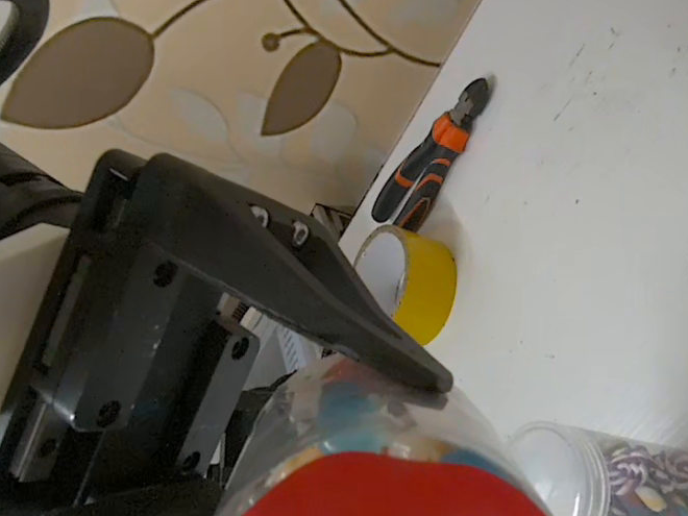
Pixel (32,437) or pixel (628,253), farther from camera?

pixel (628,253)

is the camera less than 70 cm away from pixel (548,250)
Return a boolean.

True

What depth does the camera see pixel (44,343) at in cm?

19.2

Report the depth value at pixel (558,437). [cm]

28.9

